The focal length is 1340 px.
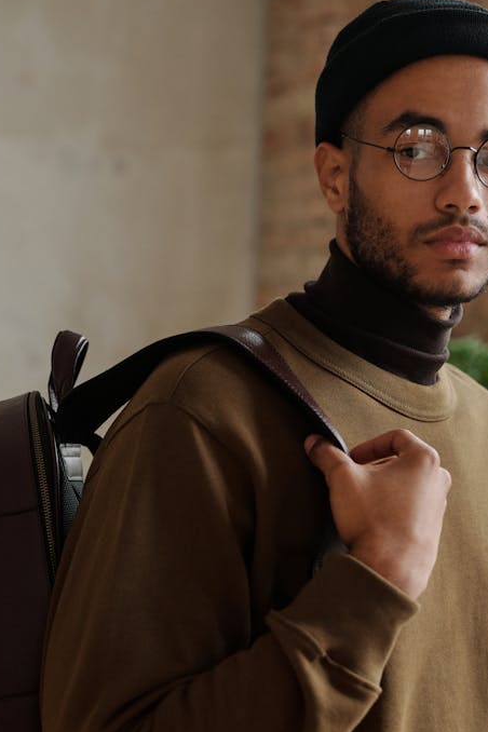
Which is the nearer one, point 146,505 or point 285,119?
point 146,505

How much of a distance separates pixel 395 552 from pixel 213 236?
161 inches

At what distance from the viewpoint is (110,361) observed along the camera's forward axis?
16.3 ft

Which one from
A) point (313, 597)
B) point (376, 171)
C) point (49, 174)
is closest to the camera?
point (313, 597)

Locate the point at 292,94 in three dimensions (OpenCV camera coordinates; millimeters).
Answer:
(177, -992, 4961)

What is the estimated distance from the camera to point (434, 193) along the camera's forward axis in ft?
4.22

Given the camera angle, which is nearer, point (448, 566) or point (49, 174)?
point (448, 566)

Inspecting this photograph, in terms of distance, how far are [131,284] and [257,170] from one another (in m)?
0.69

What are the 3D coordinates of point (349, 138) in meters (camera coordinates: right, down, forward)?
(0.11, -0.23, 1.35)

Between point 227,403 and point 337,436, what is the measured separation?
10 cm

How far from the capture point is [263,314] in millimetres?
1375

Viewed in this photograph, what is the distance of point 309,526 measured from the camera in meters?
1.20

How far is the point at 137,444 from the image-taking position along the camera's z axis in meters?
1.15

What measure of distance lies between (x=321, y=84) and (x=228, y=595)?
549 millimetres

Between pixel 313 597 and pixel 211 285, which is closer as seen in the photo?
pixel 313 597

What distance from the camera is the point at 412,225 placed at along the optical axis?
1302mm

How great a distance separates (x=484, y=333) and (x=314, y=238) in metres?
1.03

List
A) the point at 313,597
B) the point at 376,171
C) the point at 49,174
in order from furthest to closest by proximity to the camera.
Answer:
the point at 49,174 → the point at 376,171 → the point at 313,597

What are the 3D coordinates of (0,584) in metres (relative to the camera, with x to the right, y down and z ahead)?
(-0.22, 0.19, 1.19)

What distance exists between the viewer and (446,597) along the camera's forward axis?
1.30m

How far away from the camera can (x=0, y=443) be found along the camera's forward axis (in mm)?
1240

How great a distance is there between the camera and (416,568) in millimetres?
1122

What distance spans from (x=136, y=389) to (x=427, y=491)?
30 cm
